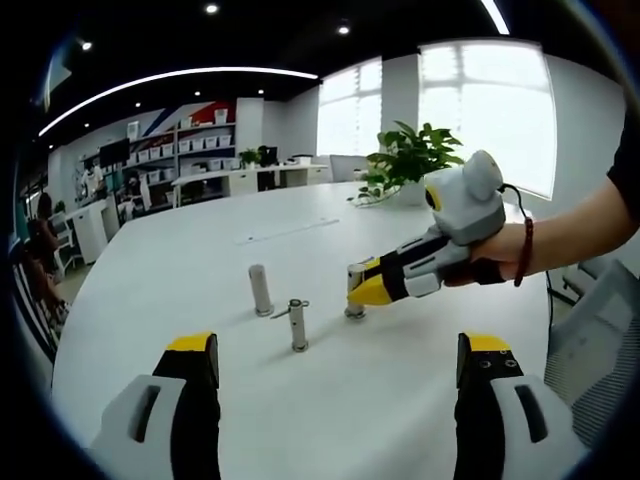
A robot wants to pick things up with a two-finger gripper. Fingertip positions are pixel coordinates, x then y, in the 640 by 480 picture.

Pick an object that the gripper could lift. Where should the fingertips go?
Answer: [[280, 328], [315, 325]]

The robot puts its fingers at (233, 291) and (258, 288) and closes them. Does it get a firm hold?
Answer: No

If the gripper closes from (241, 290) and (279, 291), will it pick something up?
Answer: Yes

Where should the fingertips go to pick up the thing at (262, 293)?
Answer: [[247, 290], [272, 288]]

